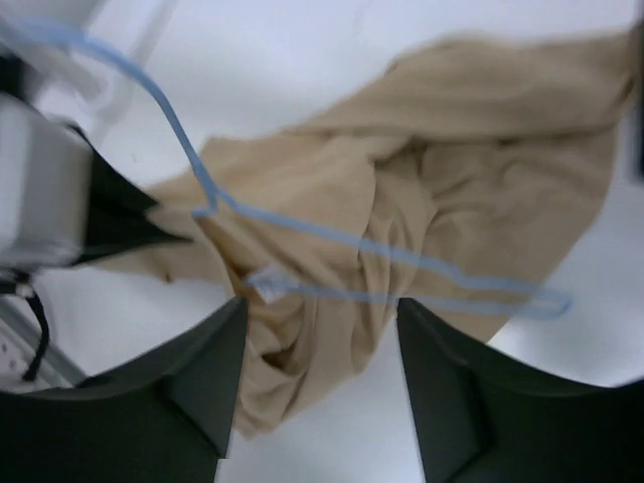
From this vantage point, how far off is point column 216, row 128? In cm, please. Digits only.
43.0
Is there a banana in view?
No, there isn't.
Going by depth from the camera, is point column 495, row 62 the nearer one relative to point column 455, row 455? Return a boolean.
False
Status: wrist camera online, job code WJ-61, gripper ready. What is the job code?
The job code is WJ-61.
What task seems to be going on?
Handling or folding cloth
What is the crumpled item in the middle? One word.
Cloth
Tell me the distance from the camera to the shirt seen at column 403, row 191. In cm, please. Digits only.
33.5
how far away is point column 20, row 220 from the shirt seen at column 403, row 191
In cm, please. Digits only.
26.2
